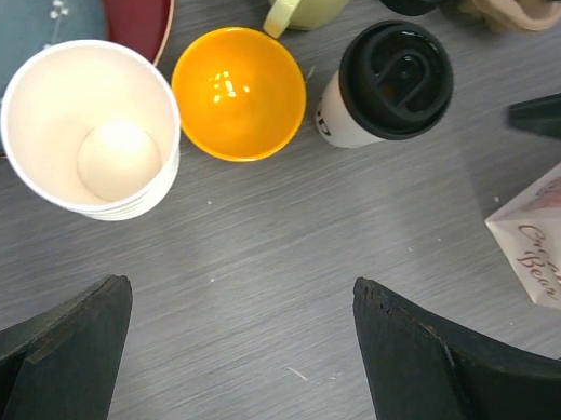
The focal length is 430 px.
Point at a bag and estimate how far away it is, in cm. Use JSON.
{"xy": [544, 230], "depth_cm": 38.3}
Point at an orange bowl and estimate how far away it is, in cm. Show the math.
Pixel: (239, 83)
Edge pixels: (224, 28), (256, 159)
Apparent span = sqrt((256 - 224)^2 + (159 - 28)^2) = 135 px
Physical span ≈ 11.1 cm
Depth = focal length * physical span / apparent span = 430 * 11.1 / 135 = 35.4 cm
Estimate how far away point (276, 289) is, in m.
0.412
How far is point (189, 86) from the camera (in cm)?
35.8
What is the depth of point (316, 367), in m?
0.418
